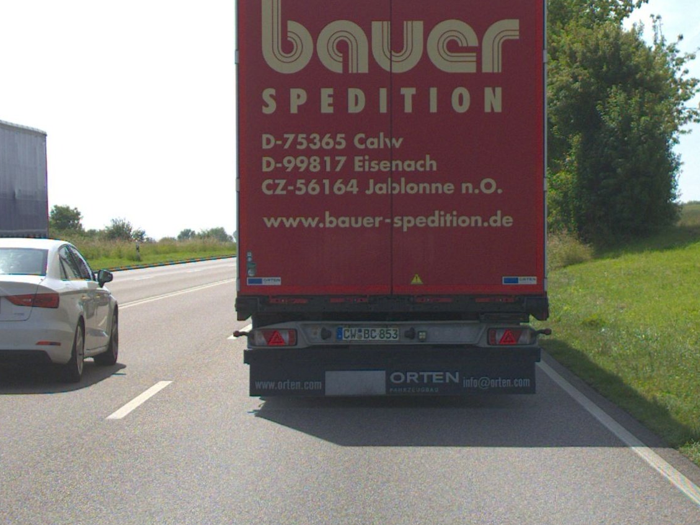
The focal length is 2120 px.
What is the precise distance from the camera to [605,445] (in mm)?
14561

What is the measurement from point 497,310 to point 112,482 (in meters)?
5.32

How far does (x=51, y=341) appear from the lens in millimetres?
18701

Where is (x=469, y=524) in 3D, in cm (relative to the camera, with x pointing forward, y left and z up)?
(1084, -61, -133)

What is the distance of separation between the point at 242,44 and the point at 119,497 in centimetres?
603

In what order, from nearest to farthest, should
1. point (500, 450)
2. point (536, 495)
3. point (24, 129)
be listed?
point (536, 495), point (500, 450), point (24, 129)

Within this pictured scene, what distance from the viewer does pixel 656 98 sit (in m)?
62.7

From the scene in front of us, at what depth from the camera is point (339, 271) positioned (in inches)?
669

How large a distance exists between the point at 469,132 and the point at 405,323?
110 inches

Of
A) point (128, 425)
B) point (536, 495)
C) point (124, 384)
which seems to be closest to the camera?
point (536, 495)

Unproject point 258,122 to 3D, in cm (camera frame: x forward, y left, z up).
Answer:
(1697, 73, 111)

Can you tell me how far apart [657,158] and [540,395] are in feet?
151

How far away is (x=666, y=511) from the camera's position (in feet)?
37.2

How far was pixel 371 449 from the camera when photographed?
47.3 feet

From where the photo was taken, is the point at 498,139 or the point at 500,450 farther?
the point at 498,139

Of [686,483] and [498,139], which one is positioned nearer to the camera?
[686,483]

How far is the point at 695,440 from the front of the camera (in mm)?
14633

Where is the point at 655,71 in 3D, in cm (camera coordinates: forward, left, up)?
(6425, -926, 574)

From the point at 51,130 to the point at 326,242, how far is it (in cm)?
3558

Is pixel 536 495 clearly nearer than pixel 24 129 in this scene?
Yes

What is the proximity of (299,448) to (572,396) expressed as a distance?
196 inches

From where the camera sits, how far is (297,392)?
55.9 ft

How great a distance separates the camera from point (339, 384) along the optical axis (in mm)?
17036
